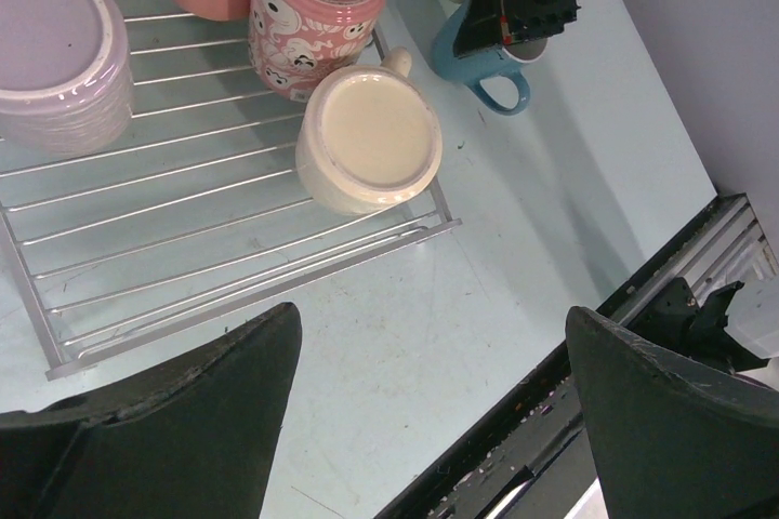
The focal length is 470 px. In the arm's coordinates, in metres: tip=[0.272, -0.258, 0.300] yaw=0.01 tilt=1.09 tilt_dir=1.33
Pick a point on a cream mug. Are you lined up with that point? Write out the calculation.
Cream mug: at (370, 135)
Where the gripper would land, going straight down: (291, 326)
Offset right in the image: about 0.029 m
Offset up in the image: about 0.132 m
Image right, in the arm's axes = (cos(yaw), sin(yaw)) = (cos(0.01), sin(0.01)) = (1.000, 0.010)
Image up, in the arm's axes = (-sin(yaw), cos(yaw)) = (-0.010, 1.000)
Move = offset right * image right + offset up * image up = 0.029 * (1.000, 0.010) + 0.132 * (-0.010, 1.000) = (0.028, 0.132) m
Target = tip + move = (0.272, -0.258) + (0.028, 0.132) = (0.300, -0.126) m
Distance to move = sqrt(0.028^2 + 0.132^2) = 0.135 m
Lined up (within 0.02 m)? 0.135 >= 0.02, so no
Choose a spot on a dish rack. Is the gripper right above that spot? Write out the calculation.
Dish rack: at (160, 231)
Where the gripper would land, going straight down: (291, 326)
Offset right in the image: about -0.107 m
Offset up in the image: about 0.075 m
Image right, in the arm's axes = (cos(yaw), sin(yaw)) = (cos(0.01), sin(0.01)) = (1.000, 0.010)
Image up, in the arm's axes = (-sin(yaw), cos(yaw)) = (-0.010, 1.000)
Move = offset right * image right + offset up * image up = -0.107 * (1.000, 0.010) + 0.075 * (-0.010, 1.000) = (-0.108, 0.074) m
Target = tip + move = (0.272, -0.258) + (-0.108, 0.074) = (0.164, -0.184) m
Distance to move = sqrt((-0.108)^2 + 0.074^2) = 0.131 m
Lined up (within 0.02 m)? 0.131 >= 0.02, so no
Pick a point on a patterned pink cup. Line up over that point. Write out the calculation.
Patterned pink cup: at (309, 35)
Where the gripper would land, going straight down: (291, 326)
Offset right in the image: about -0.017 m, after correcting for the viewing angle (in raw pixels, the point is right of the landing spot)
Offset up in the image: about 0.189 m
Image right, in the arm's axes = (cos(yaw), sin(yaw)) = (cos(0.01), sin(0.01)) = (1.000, 0.010)
Image up, in the arm's axes = (-sin(yaw), cos(yaw)) = (-0.010, 1.000)
Move = offset right * image right + offset up * image up = -0.017 * (1.000, 0.010) + 0.189 * (-0.010, 1.000) = (-0.019, 0.189) m
Target = tip + move = (0.272, -0.258) + (-0.019, 0.189) = (0.253, -0.069) m
Distance to move = sqrt((-0.019)^2 + 0.189^2) = 0.190 m
Lined up before the move (within 0.02 m)? 0.190 >= 0.02, so no
